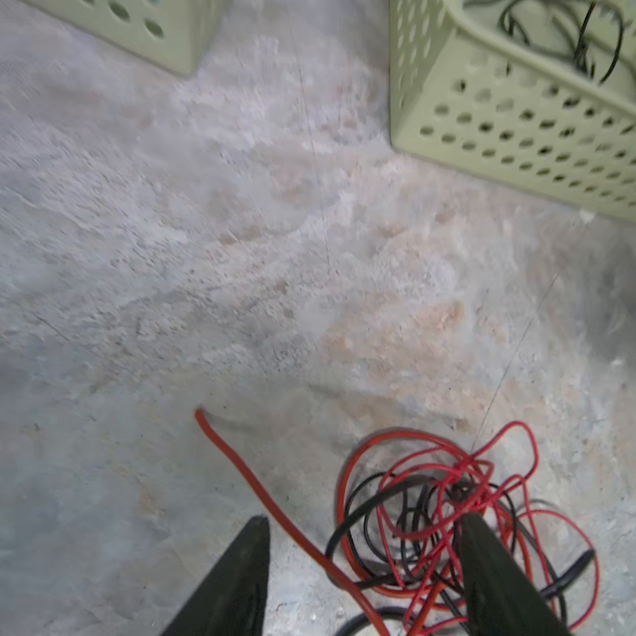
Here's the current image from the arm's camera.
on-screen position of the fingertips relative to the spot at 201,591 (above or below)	above
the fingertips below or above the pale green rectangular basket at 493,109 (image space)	below
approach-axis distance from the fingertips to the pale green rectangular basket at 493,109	15.8 centimeters
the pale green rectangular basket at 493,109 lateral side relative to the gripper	right
